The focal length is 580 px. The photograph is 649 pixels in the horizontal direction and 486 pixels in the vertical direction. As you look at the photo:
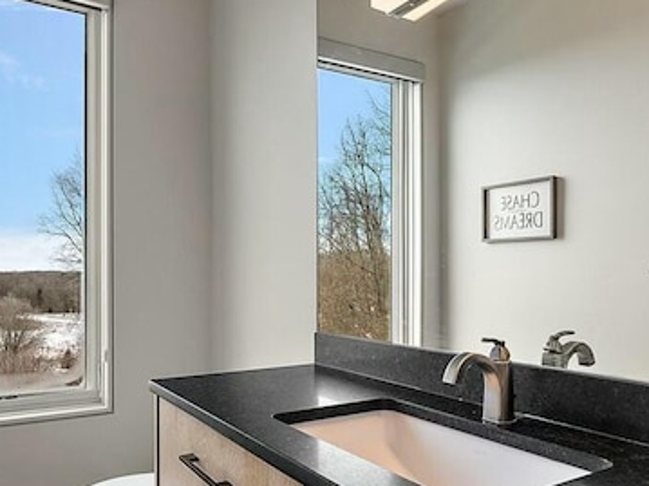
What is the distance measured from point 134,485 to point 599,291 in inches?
58.9

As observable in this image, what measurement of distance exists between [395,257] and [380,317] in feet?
0.55

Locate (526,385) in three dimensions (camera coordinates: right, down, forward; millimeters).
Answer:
(398, 288, 1216)

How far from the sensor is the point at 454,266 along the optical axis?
1.45 metres

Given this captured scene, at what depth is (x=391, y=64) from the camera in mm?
1653

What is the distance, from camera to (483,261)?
1387mm

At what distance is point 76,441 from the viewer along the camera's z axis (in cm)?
213

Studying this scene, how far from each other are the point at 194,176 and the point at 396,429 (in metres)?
1.55

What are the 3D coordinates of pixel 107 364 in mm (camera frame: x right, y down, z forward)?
(-873, 487, 2225)

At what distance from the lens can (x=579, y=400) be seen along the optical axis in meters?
1.13

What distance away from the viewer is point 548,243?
1254 millimetres

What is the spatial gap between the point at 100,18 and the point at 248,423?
192 cm

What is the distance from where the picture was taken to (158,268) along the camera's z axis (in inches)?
92.8

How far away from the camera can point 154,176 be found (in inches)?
92.9

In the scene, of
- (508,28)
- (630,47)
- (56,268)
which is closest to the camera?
(630,47)

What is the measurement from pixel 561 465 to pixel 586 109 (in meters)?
0.66

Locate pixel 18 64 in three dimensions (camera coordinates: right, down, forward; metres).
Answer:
(-1.20, -0.70, 2.17)

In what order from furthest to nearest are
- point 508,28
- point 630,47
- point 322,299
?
1. point 322,299
2. point 508,28
3. point 630,47

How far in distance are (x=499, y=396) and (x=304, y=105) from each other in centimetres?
117

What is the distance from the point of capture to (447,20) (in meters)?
1.49

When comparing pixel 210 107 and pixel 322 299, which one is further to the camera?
pixel 210 107

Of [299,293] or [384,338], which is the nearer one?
[384,338]

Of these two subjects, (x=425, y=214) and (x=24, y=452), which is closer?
(x=425, y=214)
